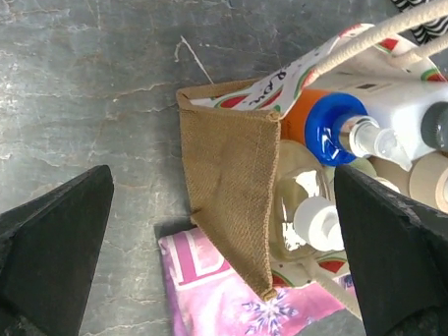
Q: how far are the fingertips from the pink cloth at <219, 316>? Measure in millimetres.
The pink cloth at <219, 316> is located 281 millimetres from the end effector's fingertips.
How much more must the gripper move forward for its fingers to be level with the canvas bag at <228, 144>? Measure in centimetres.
The fingertips would draw even with the canvas bag at <228, 144> after a forward move of 9.5 centimetres.
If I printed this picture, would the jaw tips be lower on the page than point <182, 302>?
No.
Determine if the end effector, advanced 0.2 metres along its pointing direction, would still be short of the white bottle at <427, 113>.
no
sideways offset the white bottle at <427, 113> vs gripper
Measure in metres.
I need to move sideways to line up with the white bottle at <427, 113>, and the move is 0.147 metres right.
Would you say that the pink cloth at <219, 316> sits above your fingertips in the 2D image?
No.
